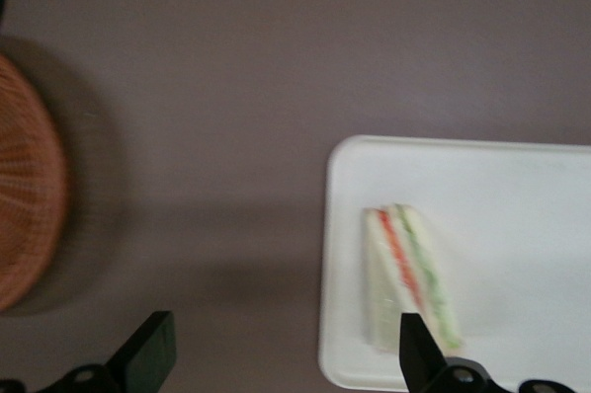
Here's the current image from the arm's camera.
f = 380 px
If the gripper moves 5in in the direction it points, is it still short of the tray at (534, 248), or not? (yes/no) Yes
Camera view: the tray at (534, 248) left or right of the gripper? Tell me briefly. The tray at (534, 248)? right.
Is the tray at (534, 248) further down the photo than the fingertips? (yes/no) No.
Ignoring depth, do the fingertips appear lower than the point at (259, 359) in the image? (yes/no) No.
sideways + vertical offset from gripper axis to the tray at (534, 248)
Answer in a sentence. Move the gripper 9.1in right and 1.5in down.
